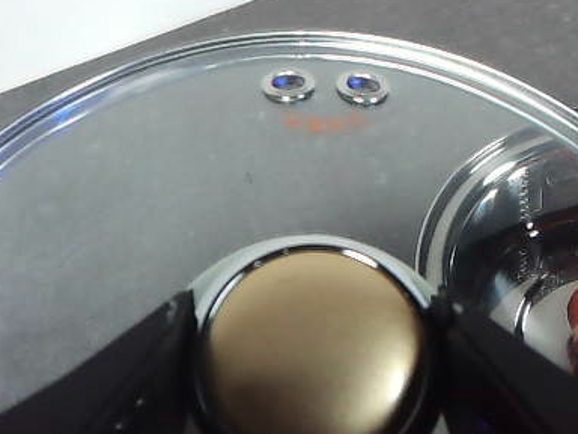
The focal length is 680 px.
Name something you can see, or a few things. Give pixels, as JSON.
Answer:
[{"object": "lid", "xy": [122, 187]}]

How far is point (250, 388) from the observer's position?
0.109 metres

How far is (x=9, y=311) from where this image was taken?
0.637 metres

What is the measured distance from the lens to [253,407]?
0.352 ft

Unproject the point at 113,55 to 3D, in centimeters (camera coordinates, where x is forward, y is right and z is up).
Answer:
(84.9, -21.8, 20.2)

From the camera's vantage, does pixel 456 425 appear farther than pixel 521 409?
Yes

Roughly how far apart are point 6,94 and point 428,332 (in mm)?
857

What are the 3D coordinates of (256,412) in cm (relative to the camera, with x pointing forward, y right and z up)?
(10.7, -0.5, -3.0)

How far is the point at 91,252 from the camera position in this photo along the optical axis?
1.623ft

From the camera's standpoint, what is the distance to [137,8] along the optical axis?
80.6 cm

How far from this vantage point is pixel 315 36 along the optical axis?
0.667 feet

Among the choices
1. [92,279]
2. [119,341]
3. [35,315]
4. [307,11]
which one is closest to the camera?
[119,341]

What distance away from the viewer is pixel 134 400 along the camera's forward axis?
95mm

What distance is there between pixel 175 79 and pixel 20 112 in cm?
70.1

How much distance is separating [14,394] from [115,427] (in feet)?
1.773

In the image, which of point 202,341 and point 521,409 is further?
point 202,341

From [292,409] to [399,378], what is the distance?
0.017 metres

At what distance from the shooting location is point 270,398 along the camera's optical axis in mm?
108
